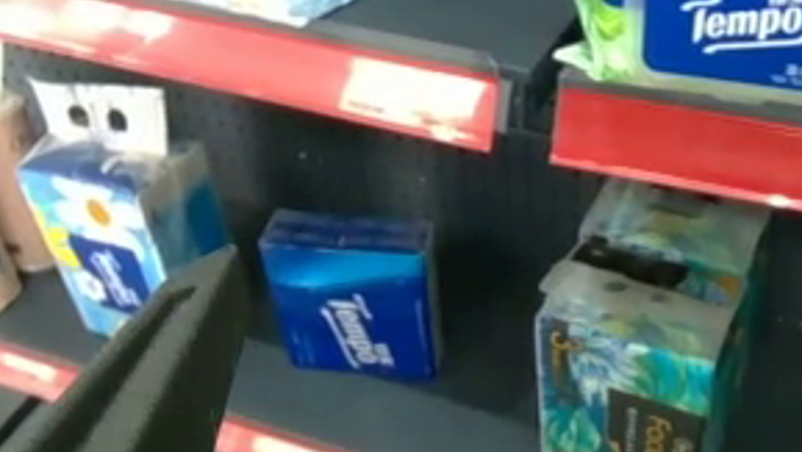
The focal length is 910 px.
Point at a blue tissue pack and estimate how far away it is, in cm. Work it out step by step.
Pixel: (351, 264)
Edges: (269, 288), (438, 302)
Size in pixels = √((438 - 269)² + (302 - 288)²) = 170 px
Actual size ≈ 15.0 cm
Distance from the camera = focal length · actual size / size in pixels = 910 · 15.0 / 170 = 80.3 cm
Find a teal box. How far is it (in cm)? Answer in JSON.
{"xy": [129, 209], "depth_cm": 77.6}
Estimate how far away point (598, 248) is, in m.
0.677
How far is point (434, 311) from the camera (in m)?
0.822
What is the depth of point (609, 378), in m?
0.656
